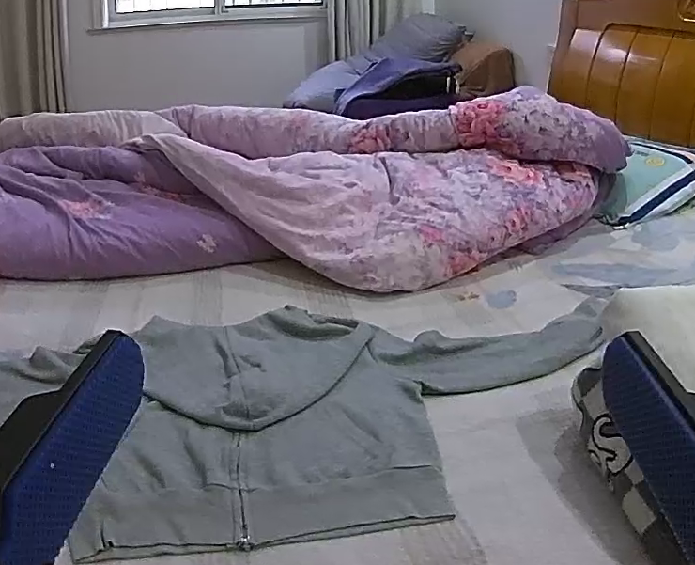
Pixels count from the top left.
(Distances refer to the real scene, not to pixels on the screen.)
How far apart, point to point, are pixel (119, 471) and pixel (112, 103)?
3.037 m
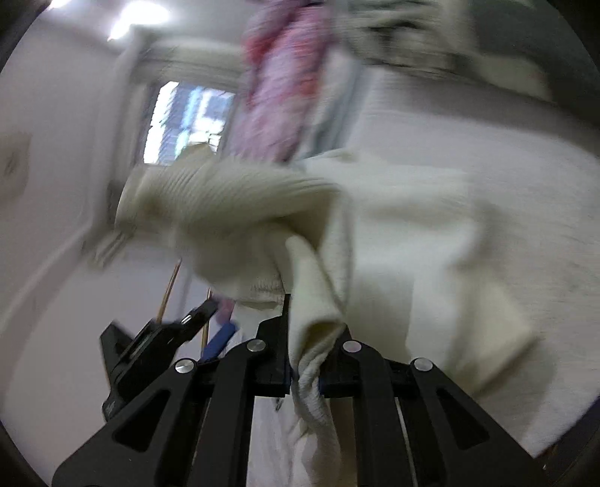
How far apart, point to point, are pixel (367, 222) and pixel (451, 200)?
0.067 m
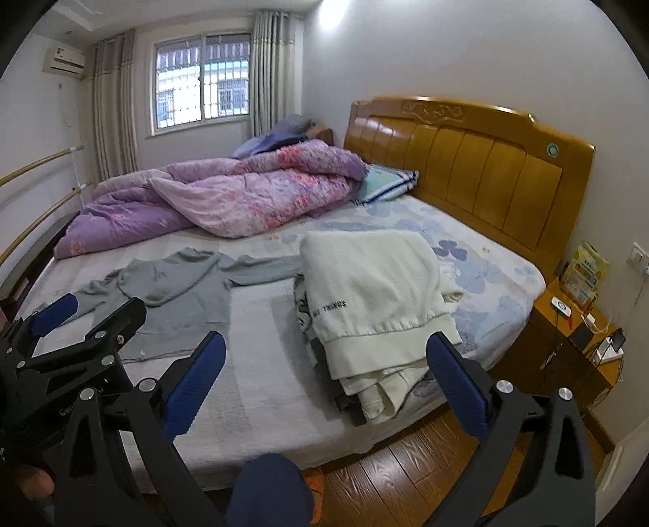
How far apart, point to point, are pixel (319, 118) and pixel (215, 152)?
1.425 m
